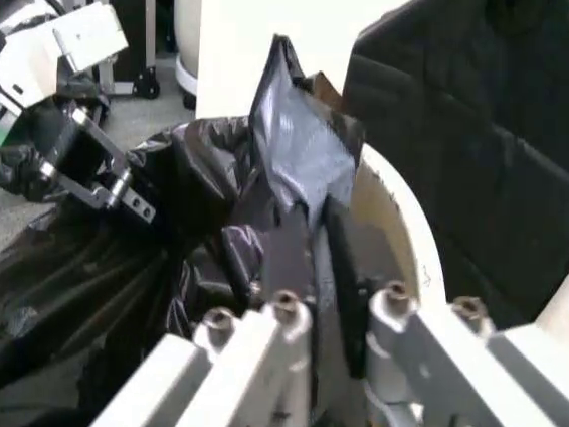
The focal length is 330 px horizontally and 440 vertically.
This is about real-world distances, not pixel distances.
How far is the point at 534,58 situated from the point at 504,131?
0.06 metres

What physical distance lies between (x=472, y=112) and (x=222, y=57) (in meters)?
0.55

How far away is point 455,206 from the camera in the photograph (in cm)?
39.4

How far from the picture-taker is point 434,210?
0.41 m

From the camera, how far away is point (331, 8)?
0.52 metres

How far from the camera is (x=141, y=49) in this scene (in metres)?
1.17

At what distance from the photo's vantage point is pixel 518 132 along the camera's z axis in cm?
33.8

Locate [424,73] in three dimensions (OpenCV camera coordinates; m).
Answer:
(0.167, -0.125, 0.392)

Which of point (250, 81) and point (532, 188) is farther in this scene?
point (250, 81)

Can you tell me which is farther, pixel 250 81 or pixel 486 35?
pixel 250 81

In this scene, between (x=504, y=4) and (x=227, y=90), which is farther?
(x=227, y=90)

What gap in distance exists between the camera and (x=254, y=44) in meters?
0.66

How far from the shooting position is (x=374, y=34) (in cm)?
41.5

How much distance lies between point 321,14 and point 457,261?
348mm

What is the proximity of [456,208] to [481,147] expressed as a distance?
0.06 meters

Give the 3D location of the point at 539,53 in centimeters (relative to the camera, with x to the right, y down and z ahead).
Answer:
(24.7, -11.6, 31.9)

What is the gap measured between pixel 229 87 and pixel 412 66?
451mm

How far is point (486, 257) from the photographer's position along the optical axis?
1.241ft

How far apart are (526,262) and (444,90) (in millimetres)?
166

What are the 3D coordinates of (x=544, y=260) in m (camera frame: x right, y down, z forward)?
(0.268, 0.036, 0.337)

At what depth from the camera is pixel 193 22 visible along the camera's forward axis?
3.644 ft
